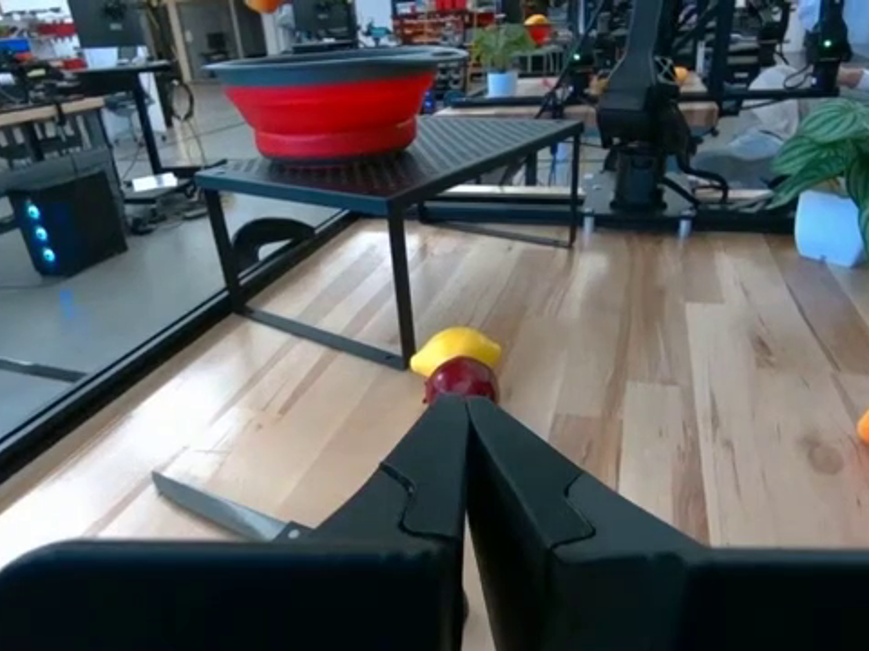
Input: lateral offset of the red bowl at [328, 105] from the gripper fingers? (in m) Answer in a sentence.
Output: The TCP must translate sideways to align with the red bowl at [328, 105], by 0.073 meters to the left.
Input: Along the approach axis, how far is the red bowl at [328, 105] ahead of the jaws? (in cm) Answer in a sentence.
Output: Along the gripper's pointing direction, the red bowl at [328, 105] lies ahead of the fingertips by 37.0 centimeters.
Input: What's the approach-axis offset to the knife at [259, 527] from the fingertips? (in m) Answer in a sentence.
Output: Only counting the approach direction, the knife at [259, 527] is forward of the fingertip plane by 0.160 meters.
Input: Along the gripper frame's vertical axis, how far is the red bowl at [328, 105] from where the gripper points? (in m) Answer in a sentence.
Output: For the arm to point straight at the red bowl at [328, 105], its up/down shift in gripper coordinates is 0.064 meters up.
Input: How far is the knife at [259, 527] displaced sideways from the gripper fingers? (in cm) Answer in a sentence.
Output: To line the gripper up with the knife at [259, 527], it needs to move 9.1 centimeters to the left.
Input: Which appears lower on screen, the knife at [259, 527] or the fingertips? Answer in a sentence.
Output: In the picture, the knife at [259, 527] appears lower than the fingertips.
